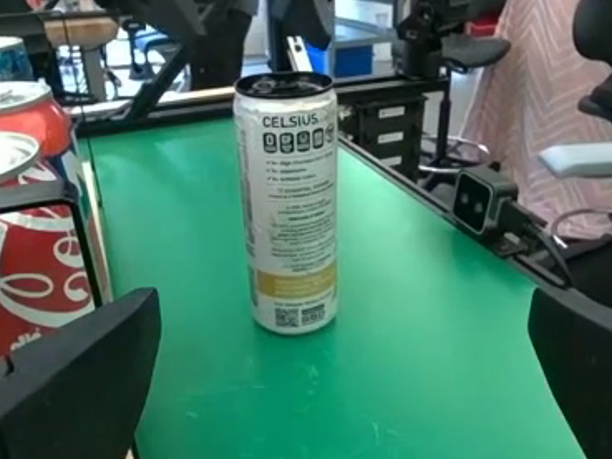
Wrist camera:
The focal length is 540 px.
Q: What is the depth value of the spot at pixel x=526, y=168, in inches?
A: 103.4 in from the camera.
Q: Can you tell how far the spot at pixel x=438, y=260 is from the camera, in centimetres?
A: The depth is 43.8 cm.
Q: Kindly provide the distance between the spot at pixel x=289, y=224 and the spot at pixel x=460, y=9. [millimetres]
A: Looks like 722 mm.
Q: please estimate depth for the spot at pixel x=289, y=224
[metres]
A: 0.315 m, roughly.
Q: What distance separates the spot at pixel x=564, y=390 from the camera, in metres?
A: 0.097 m or so.
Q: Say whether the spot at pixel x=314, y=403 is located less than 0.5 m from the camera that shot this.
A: yes
